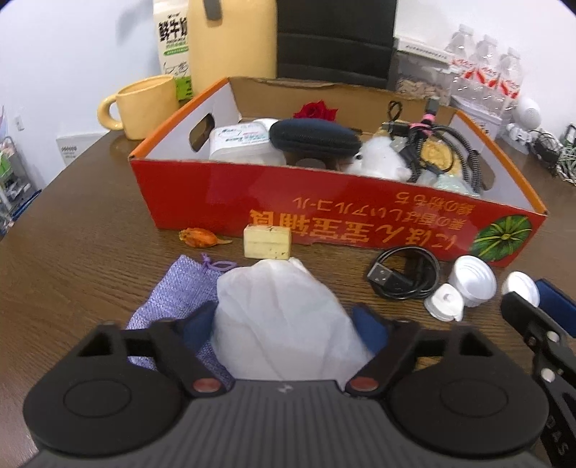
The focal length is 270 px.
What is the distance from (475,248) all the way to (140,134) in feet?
1.41

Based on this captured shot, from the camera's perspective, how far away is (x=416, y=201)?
15.4 centimetres

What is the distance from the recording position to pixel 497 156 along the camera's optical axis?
20.9 centimetres

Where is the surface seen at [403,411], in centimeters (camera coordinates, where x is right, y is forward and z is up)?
(2.6, 4.6, -3.8)

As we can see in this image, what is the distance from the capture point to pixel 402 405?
0.05 meters

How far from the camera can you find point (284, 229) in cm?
18.3

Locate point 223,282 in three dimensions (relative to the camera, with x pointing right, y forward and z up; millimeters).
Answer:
(-39, 162, -25)

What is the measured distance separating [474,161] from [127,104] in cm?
43.6

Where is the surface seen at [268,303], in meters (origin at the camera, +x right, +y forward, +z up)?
(-0.009, 0.145, -0.034)

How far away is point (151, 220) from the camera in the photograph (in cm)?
22.0

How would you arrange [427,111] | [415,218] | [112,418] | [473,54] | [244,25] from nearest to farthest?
[112,418], [415,218], [427,111], [244,25], [473,54]

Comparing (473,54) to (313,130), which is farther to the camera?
(473,54)

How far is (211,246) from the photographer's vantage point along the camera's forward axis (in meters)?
0.20

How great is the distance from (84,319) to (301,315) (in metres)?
0.16

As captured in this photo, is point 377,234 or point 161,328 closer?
point 161,328

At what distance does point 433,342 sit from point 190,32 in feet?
1.44

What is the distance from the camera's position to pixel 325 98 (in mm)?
317

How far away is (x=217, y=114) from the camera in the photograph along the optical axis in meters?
0.29

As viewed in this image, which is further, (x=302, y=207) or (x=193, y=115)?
(x=193, y=115)

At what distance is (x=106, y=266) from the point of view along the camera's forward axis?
18.4 cm

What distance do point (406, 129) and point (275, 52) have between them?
258mm

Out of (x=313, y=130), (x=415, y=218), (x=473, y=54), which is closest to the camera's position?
(x=415, y=218)

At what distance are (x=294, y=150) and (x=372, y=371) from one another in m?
0.17
